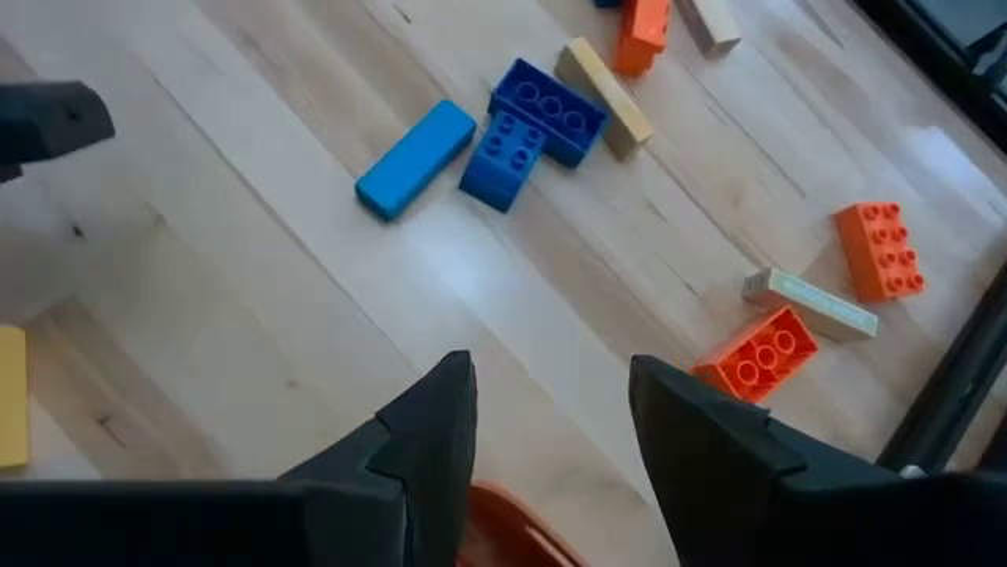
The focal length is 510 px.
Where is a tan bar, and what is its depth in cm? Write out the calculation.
Location: (606, 95)
Opposite edges: (563, 46), (639, 149)
Size in pixels = √((639 - 563)² + (149 - 46)²) = 128 px
Physical size ≈ 7.8 cm
Distance from the camera = focal length × physical size / size in pixels = 510 × 7.8 / 128 = 31.1 cm
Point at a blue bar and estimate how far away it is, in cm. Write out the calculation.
Location: (416, 158)
Opposite edges: (368, 208), (464, 111)
Size in pixels = √((464 - 368)² + (208 - 111)²) = 136 px
Physical size ≈ 7.8 cm
Distance from the camera = focal length × physical size / size in pixels = 510 × 7.8 / 136 = 29.2 cm
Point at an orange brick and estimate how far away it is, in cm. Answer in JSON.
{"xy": [757, 355], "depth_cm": 28.5}
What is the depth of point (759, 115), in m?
0.356
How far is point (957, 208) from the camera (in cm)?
37.4
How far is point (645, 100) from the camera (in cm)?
33.9
